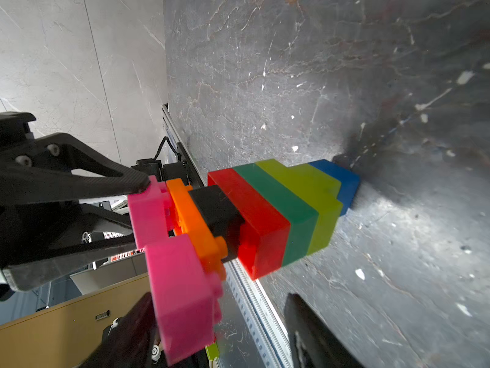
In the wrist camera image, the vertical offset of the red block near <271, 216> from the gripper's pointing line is 19mm up.
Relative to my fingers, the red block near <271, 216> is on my right.
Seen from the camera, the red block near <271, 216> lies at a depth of 119mm.
